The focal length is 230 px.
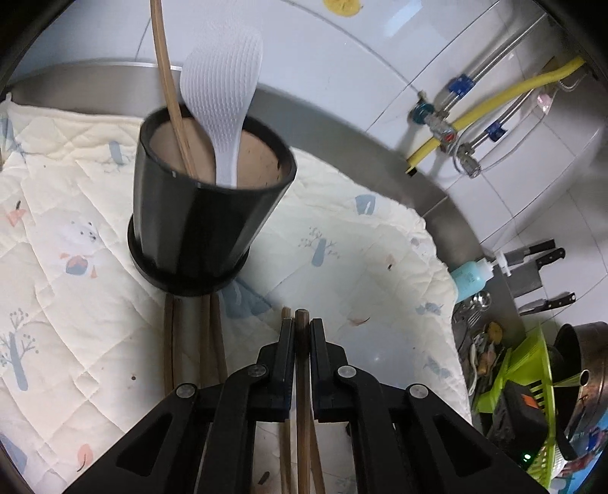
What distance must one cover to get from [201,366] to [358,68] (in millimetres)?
353

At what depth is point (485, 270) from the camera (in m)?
0.374

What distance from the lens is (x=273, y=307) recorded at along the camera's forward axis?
0.209 meters

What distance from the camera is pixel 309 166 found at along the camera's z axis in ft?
0.972

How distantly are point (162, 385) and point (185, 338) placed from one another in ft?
0.135

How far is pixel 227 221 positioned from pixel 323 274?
162 mm

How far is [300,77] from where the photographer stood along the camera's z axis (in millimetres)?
213

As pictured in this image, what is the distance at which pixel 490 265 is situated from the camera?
370mm

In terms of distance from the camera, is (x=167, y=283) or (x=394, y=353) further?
(x=394, y=353)

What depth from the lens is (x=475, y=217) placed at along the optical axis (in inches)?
17.33

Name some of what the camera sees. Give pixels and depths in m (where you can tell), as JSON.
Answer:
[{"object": "white rice paddle", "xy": [224, 99], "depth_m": 0.122}, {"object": "green dish rack", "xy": [528, 365]}, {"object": "quilted cloth", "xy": [76, 198]}, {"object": "steel counter", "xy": [410, 182], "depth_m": 0.407}, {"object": "brown chopstick", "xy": [167, 83]}, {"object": "black utensil holder", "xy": [201, 212], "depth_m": 0.105}]

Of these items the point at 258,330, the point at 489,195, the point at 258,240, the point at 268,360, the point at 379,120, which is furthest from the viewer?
the point at 489,195

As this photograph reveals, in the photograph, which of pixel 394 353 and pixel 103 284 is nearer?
pixel 103 284

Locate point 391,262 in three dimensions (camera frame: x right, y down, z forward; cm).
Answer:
(13.8, -0.2, 35.5)

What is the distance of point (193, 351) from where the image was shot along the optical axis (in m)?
0.150

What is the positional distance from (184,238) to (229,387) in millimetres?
87

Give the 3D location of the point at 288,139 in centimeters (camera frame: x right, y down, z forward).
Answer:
(-2.0, -15.6, 26.5)

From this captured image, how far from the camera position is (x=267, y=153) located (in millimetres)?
161
